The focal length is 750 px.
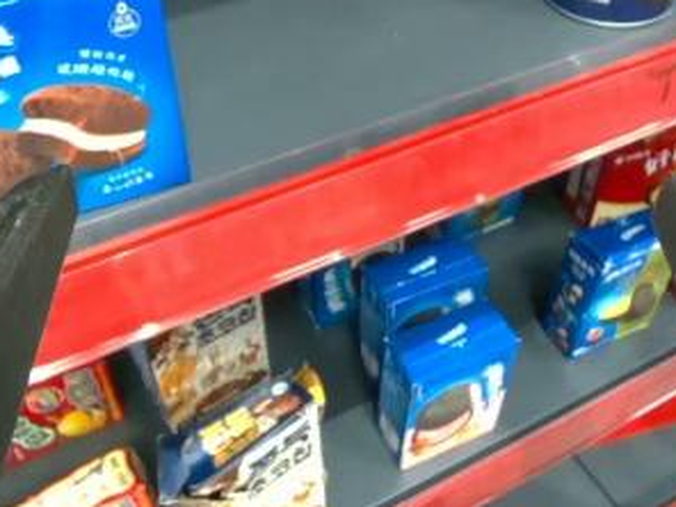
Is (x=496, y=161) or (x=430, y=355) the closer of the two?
(x=496, y=161)

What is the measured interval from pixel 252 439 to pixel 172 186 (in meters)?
0.264

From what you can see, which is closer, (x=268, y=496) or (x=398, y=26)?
(x=398, y=26)

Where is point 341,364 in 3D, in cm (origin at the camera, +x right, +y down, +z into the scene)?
(0.4, 10.4, 70.5)

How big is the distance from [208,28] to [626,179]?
1.866ft

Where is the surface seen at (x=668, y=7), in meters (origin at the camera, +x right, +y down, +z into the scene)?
(0.162, -0.120, 0.367)

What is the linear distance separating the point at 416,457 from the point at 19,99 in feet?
1.603

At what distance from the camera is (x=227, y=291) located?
294 mm

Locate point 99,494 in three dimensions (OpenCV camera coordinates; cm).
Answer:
(-17.2, 17.4, 53.2)

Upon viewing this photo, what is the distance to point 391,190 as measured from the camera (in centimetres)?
31.3

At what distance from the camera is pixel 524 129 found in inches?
13.17

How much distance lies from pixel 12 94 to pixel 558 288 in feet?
1.865

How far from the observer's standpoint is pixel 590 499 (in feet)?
3.362

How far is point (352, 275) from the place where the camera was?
70.1 centimetres

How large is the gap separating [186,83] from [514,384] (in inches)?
19.06

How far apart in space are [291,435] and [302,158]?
0.886 ft

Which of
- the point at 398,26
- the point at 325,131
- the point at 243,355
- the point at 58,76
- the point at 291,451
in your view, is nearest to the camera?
the point at 58,76

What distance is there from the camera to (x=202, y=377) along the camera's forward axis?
24.48 inches

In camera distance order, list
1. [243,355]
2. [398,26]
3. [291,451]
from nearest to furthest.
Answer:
[398,26] → [291,451] → [243,355]

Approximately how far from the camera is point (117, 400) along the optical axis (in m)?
0.650

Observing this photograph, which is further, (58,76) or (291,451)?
(291,451)

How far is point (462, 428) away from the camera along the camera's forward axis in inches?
24.98

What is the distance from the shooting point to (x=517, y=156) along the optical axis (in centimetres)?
33.8
